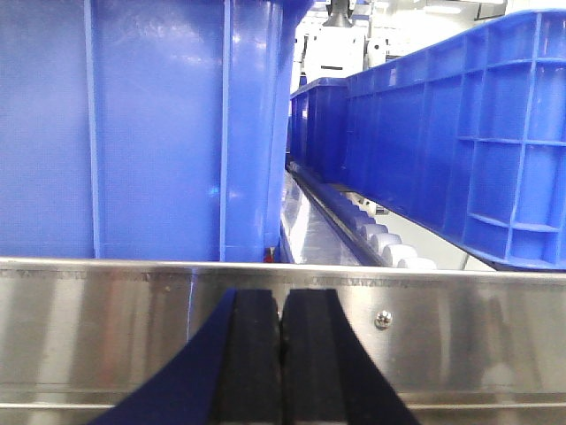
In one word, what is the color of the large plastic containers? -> Blue
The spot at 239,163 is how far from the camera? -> 0.231 meters
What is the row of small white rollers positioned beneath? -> The plastic container on the right
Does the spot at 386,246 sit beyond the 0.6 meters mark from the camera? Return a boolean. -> false
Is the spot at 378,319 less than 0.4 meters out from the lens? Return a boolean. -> true
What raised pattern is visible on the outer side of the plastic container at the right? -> Crossing vertical and horizontal ribs
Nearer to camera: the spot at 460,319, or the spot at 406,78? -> the spot at 460,319
